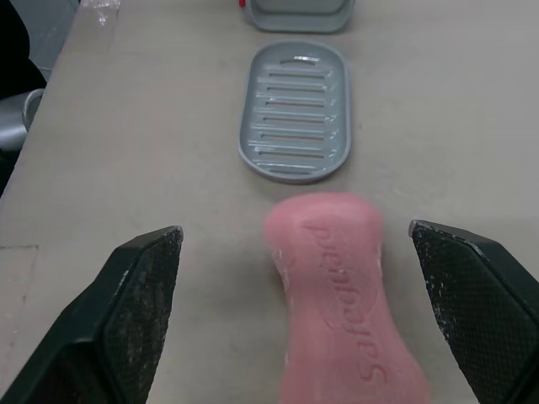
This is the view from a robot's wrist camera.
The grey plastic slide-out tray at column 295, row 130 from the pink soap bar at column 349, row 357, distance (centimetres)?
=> 11.6
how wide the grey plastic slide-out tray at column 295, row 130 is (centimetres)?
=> 5.8
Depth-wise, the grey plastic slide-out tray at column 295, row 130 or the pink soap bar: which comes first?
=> pink soap bar
